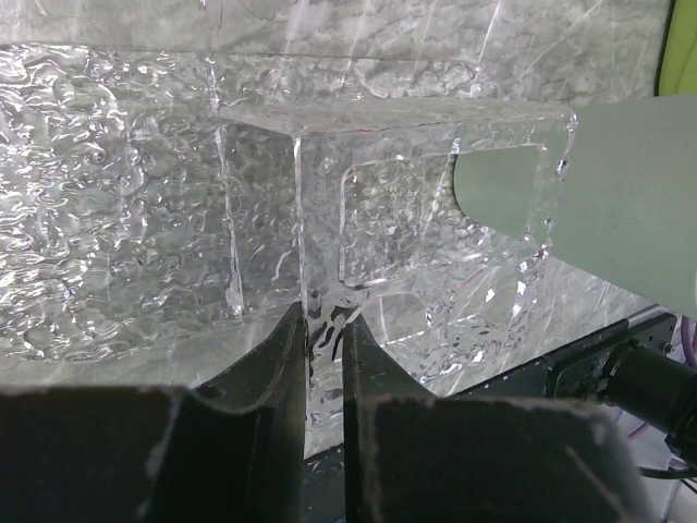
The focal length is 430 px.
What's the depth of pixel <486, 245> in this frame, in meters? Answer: 0.27
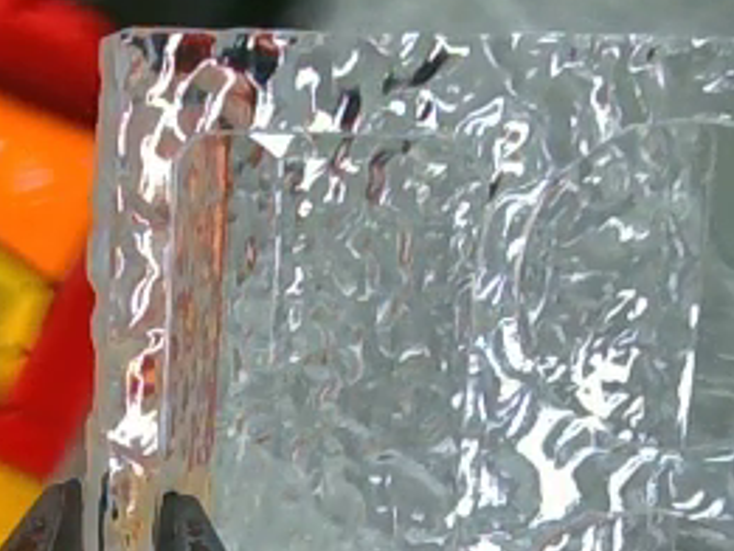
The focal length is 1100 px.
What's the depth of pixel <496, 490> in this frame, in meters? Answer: 0.14
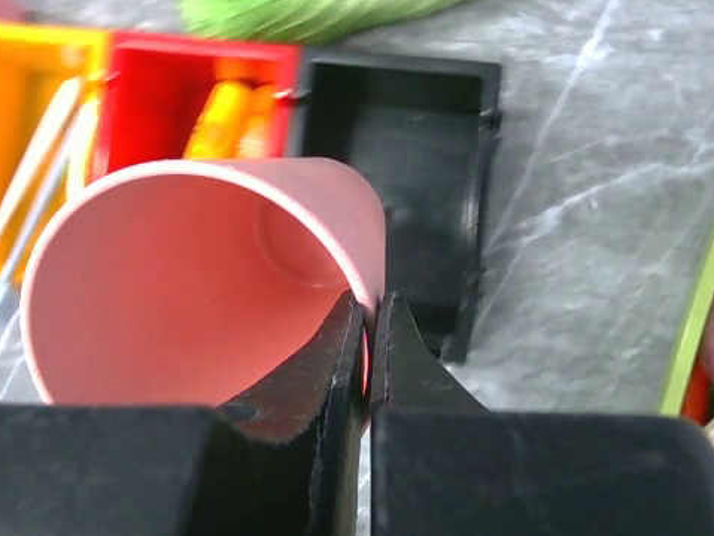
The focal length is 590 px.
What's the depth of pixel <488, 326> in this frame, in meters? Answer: 0.40
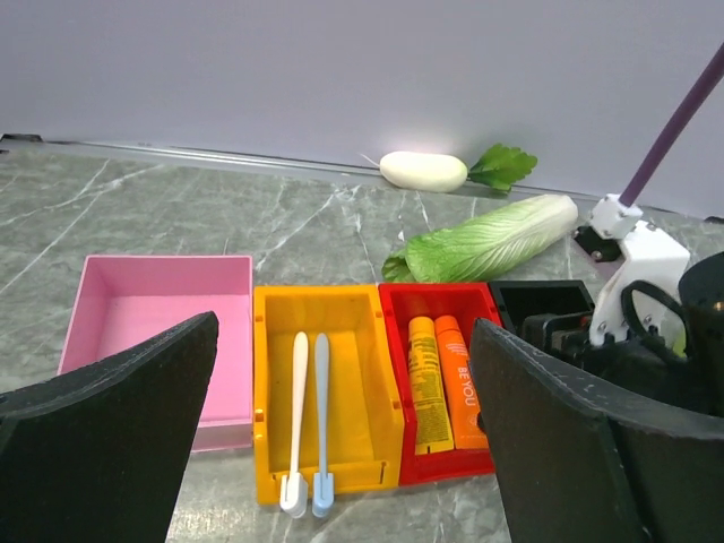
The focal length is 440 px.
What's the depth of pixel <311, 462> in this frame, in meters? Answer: 0.39
